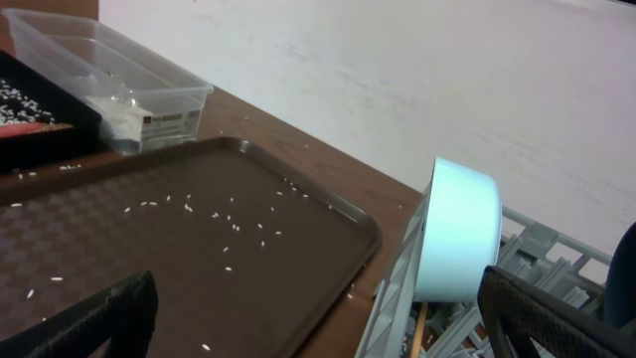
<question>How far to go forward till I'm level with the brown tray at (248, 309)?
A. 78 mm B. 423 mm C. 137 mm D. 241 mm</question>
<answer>C</answer>
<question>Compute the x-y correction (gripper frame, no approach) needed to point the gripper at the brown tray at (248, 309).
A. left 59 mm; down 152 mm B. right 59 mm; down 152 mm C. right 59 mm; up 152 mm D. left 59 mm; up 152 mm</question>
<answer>A</answer>
